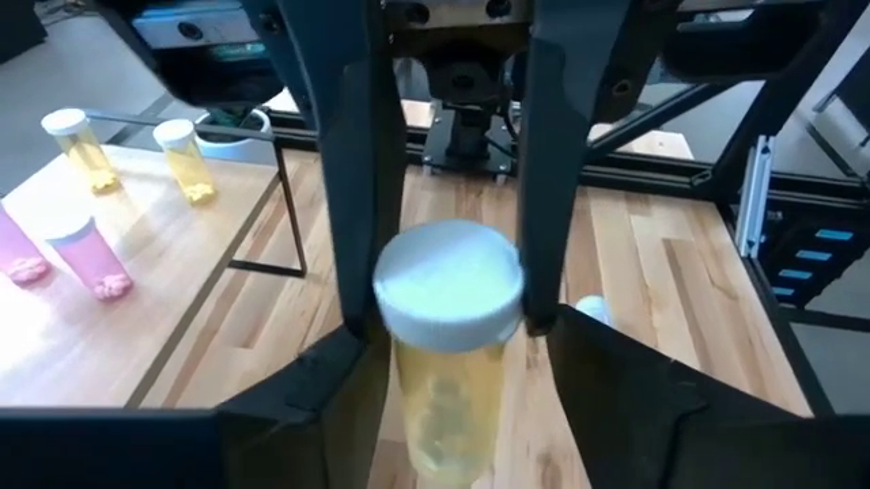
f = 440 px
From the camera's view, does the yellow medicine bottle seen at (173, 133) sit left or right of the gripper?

left

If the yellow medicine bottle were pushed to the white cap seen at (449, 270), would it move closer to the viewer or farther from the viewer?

closer

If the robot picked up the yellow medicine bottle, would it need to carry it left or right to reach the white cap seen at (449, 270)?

right

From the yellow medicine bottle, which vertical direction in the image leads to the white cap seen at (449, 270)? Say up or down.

down

